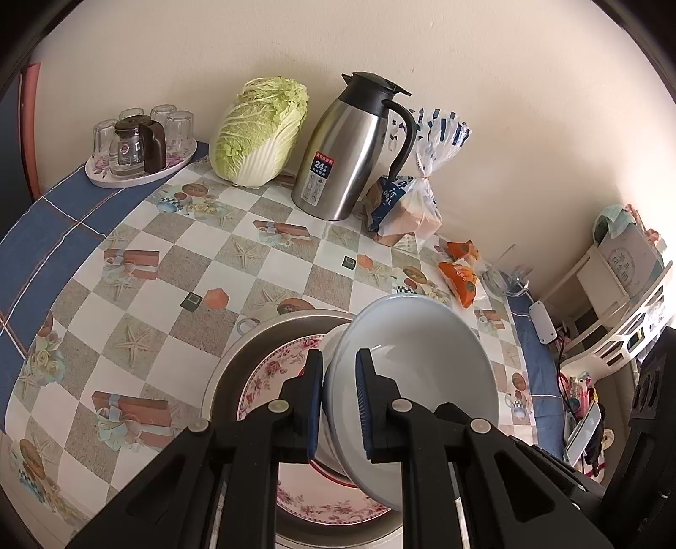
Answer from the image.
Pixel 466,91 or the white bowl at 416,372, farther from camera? Pixel 466,91.
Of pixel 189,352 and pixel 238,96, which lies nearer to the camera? Pixel 189,352.
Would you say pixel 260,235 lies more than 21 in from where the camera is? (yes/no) No.
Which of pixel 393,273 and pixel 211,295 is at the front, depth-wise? Pixel 211,295.
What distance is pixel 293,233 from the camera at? 16.2 in.
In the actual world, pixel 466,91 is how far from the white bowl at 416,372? 21.3 in.
